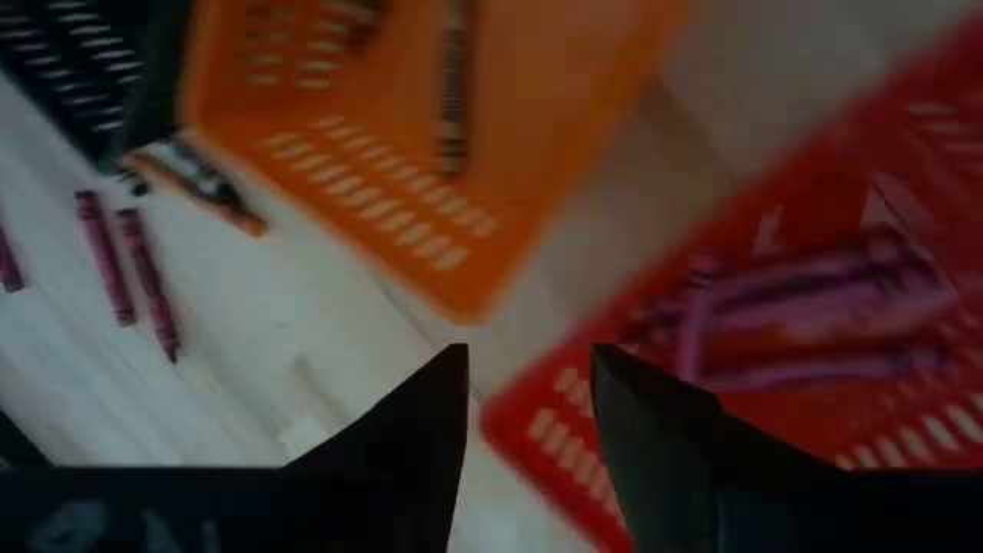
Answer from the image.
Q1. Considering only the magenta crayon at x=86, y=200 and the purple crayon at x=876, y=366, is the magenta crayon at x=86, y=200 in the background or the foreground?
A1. the background

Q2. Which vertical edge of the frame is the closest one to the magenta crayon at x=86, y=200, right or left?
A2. left

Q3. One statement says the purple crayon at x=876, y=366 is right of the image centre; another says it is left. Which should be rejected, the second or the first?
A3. the second

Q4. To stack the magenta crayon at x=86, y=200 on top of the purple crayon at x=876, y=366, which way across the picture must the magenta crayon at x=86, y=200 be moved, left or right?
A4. right

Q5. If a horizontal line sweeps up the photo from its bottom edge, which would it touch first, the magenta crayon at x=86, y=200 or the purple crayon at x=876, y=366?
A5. the purple crayon

